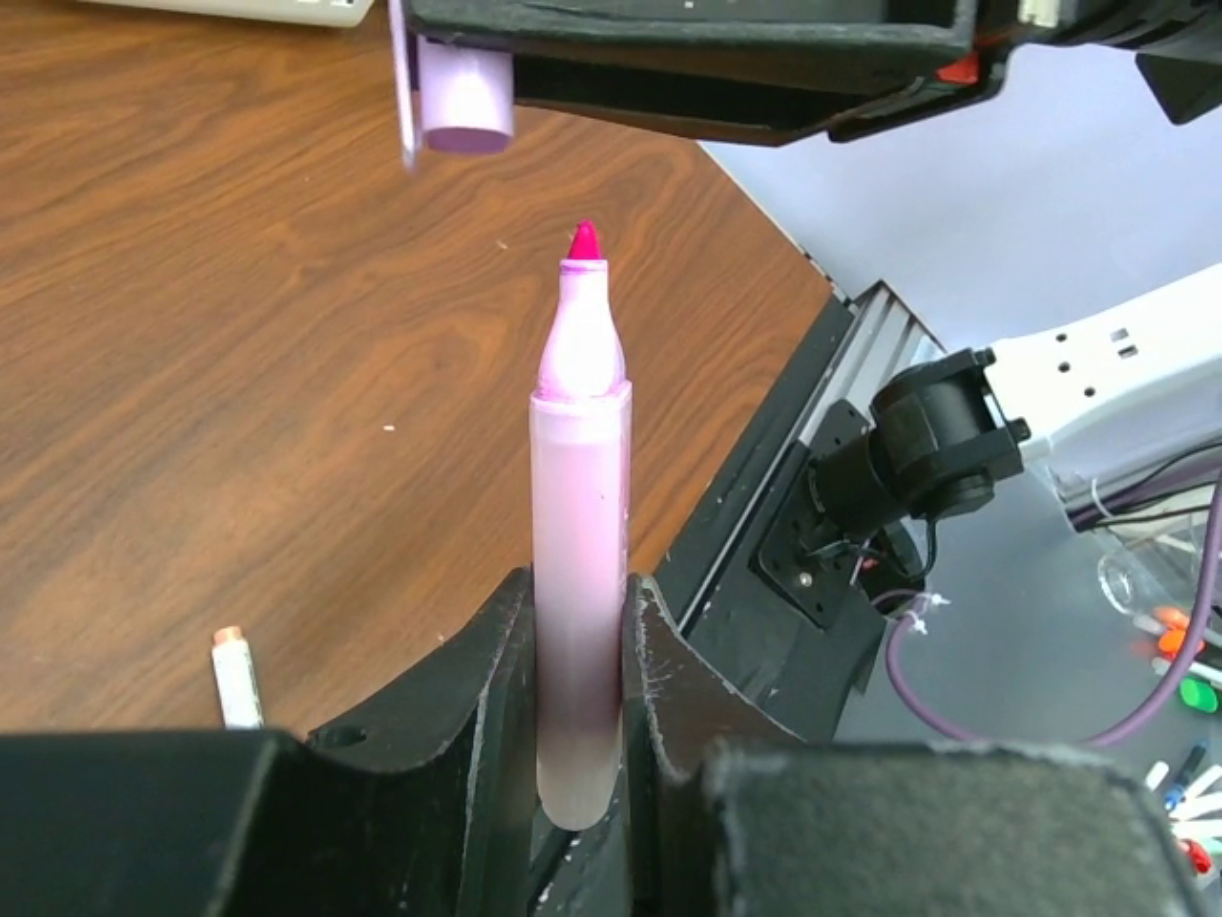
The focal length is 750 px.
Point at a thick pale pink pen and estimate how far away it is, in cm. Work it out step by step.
Position in the image: (577, 574)
Edges: (533, 526), (627, 526)
Size in the image = 627 - 533 = 94 px
True size ≈ 1.5 cm
Depth = focal length * true size / size in the image = 750 * 1.5 / 94 = 12.0 cm
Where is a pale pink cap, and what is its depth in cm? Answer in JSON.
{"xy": [466, 86], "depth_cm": 10.7}
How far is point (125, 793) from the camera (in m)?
0.032
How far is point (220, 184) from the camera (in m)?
0.391
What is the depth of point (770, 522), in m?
0.499
